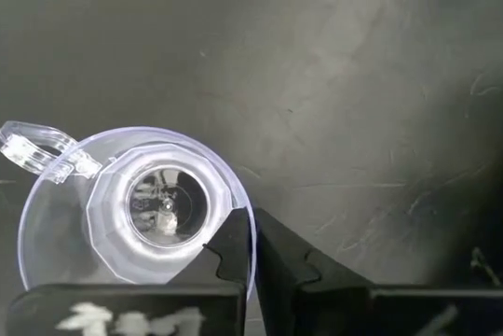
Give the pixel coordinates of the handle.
x=36, y=148
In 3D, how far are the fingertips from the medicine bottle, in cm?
not visible
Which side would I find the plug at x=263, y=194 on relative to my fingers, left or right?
not in this picture
